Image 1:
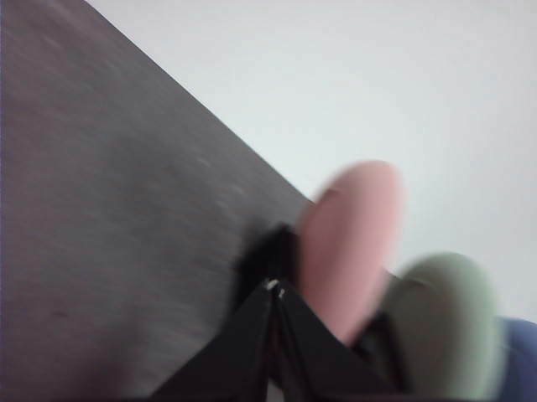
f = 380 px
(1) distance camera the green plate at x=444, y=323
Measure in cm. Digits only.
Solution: 35.0
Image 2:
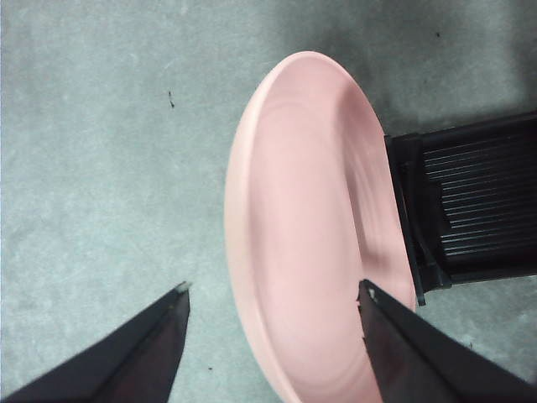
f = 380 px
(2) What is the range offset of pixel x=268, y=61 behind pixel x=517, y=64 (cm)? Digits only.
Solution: 5.1
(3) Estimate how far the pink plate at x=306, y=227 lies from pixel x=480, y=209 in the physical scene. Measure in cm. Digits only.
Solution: 14.9
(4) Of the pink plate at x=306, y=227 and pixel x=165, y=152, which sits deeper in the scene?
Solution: pixel x=165, y=152
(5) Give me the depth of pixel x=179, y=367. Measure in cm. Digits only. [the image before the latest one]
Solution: 27.9
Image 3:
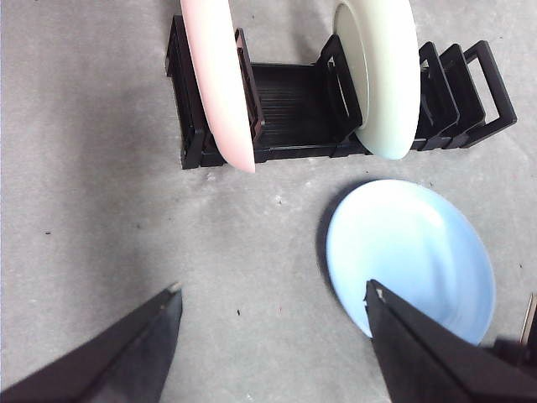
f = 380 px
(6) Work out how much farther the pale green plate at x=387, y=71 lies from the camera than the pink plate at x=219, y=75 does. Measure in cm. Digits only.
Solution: 6.1
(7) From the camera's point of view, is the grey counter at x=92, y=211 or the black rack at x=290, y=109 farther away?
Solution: black rack
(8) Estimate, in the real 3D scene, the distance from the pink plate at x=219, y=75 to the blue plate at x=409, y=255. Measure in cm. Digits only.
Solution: 31.9
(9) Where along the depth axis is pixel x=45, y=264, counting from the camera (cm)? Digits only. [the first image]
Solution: 25.5
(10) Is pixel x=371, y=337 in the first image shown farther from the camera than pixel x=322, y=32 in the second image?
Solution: yep
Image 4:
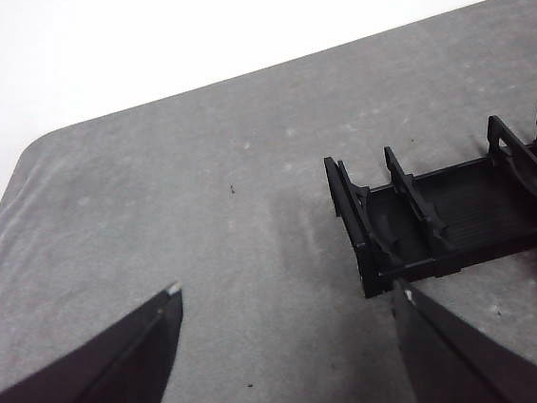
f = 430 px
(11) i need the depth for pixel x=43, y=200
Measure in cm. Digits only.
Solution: 63.3
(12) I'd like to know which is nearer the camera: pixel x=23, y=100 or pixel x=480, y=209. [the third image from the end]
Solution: pixel x=480, y=209
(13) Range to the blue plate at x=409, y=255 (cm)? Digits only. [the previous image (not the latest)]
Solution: 45.2
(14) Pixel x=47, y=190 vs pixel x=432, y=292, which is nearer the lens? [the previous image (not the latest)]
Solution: pixel x=47, y=190
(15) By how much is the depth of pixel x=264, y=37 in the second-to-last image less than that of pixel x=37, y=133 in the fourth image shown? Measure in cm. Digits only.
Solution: 30.4
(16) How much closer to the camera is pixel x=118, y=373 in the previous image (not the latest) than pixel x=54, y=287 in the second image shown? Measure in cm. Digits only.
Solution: 30.9
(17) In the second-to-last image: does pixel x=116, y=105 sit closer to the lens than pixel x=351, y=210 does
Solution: yep
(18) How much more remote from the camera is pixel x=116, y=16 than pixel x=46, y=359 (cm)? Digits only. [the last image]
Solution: 21.9
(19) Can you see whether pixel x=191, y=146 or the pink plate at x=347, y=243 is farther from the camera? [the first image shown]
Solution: pixel x=191, y=146
